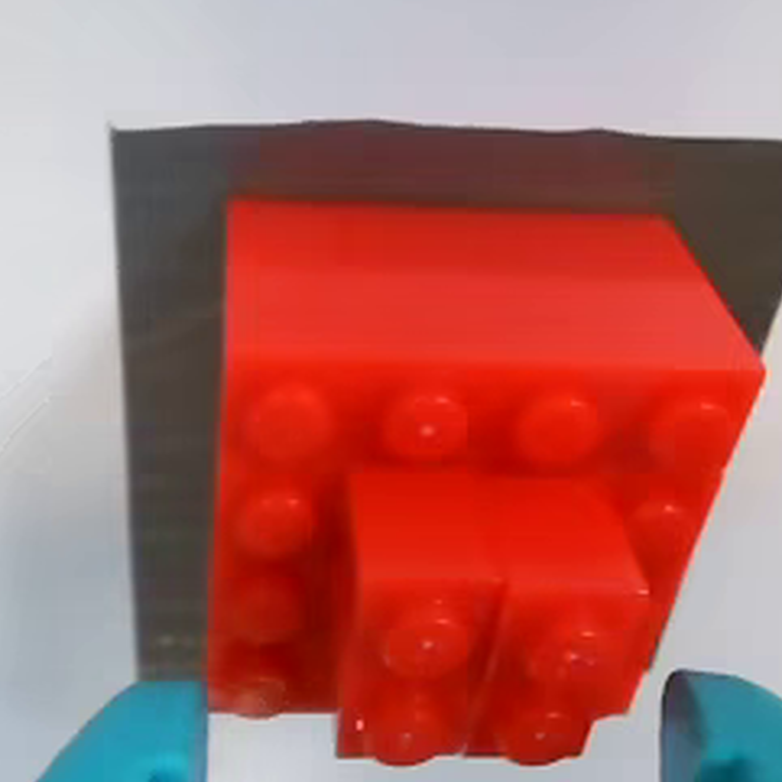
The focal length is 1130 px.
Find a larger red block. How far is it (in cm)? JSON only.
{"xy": [488, 407], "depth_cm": 6.5}
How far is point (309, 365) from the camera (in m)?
0.063
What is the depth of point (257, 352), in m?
0.063
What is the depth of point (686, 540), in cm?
7.0
